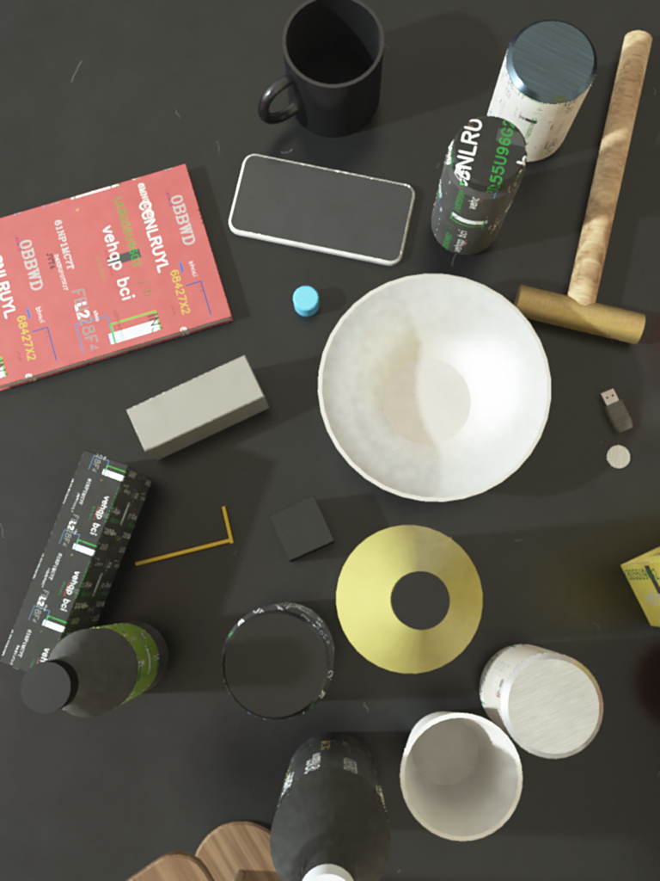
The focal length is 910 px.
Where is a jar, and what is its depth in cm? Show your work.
Location: (478, 184)
Endpoints: (442, 176), (513, 194)
Size in pixels = sqrt((513 - 442)**2 + (194 - 176)**2) = 73 px
Physical size ~ 5.8 cm
Distance = focal length * physical size / size in pixels = 910 * 5.8 / 73 = 72.3 cm
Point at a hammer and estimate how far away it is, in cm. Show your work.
Location: (600, 218)
Endpoints: (575, 329), (646, 32)
Size in pixels = sqrt((646 - 575)**2 + (329 - 32)**2) = 305 px
Physical size ~ 28.7 cm
Distance = focal length * physical size / size in pixels = 910 * 28.7 / 305 = 85.6 cm
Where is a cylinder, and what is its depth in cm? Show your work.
Location: (306, 300)
Endpoints: (305, 286), (305, 316)
Size in pixels = 316 - 286 = 30 px
Physical size ~ 2.6 cm
Distance = focal length * physical size / size in pixels = 910 * 2.6 / 30 = 78.9 cm
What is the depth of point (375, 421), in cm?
79.2
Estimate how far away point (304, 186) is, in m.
0.825
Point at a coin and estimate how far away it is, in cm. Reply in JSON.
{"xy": [618, 457], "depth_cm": 78.9}
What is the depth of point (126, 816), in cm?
74.8
